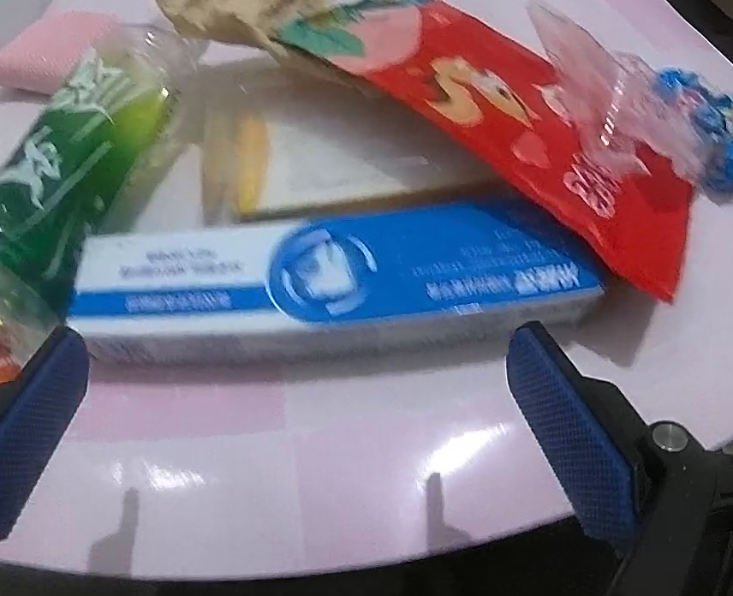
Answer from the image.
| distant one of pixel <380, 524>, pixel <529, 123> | pixel <529, 123> |
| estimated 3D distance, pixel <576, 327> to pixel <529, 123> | 89 mm |
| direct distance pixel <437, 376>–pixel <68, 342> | 139 mm |
